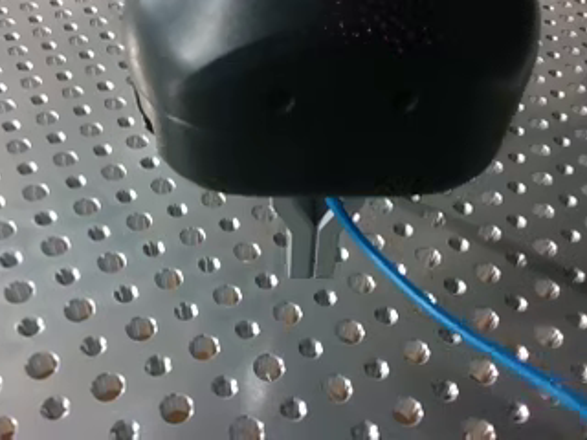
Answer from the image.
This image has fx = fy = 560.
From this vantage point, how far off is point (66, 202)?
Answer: around 19.6 cm
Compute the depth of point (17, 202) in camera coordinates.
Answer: around 19.4 cm
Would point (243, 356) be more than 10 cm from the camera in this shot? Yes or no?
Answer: yes
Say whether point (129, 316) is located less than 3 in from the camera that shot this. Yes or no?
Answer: no
